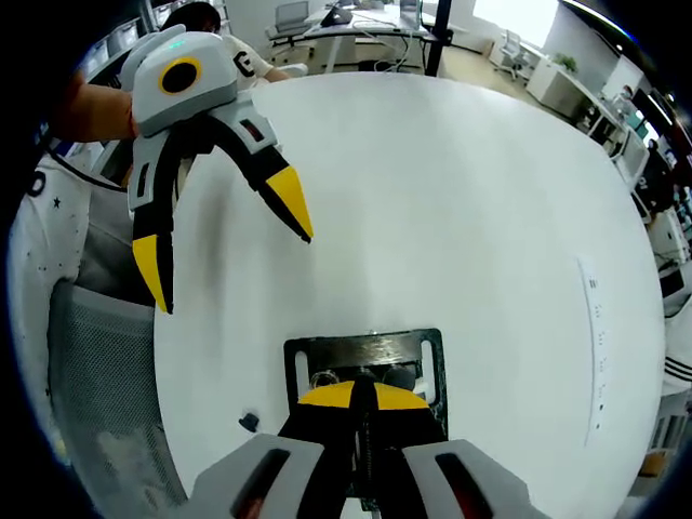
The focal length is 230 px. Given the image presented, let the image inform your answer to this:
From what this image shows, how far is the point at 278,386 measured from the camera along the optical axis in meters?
0.18

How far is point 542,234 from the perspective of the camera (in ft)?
0.74

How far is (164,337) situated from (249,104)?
25.4 cm

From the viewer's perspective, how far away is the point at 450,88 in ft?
1.11

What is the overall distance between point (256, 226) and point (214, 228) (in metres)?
0.06

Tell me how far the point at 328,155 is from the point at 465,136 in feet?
0.70

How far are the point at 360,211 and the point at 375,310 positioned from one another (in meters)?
0.10

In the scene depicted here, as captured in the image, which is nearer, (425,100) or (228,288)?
(228,288)

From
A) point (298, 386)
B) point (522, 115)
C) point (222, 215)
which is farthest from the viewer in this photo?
point (522, 115)

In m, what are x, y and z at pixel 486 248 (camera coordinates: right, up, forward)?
(0.139, 0.026, 0.218)

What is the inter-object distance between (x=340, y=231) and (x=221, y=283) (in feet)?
0.44

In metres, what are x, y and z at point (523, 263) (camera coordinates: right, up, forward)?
(0.192, 0.011, 0.213)

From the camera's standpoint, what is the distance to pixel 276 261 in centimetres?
21.5

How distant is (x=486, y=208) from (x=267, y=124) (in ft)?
0.80

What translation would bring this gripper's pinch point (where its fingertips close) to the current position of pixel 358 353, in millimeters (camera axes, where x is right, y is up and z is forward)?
(-3, 8, 21)

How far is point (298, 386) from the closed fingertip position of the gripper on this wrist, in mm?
84

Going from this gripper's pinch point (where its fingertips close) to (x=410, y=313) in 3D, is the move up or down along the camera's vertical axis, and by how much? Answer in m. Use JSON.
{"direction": "up", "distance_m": 0.026}

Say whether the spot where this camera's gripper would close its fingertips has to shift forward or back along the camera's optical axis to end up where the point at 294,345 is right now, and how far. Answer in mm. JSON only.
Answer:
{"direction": "forward", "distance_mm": 61}

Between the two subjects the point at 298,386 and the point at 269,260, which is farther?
the point at 269,260

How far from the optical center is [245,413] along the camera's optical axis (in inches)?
6.61

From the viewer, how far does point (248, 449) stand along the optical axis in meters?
0.05

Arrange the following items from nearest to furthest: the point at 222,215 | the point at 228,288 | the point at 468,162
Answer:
the point at 228,288 < the point at 222,215 < the point at 468,162

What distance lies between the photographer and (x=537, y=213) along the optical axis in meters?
0.24

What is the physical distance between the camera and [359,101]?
1.005 feet

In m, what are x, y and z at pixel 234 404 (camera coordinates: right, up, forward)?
(-0.117, -0.126, 0.170)

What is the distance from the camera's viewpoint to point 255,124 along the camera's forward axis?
0.12m

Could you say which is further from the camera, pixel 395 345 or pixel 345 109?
pixel 345 109
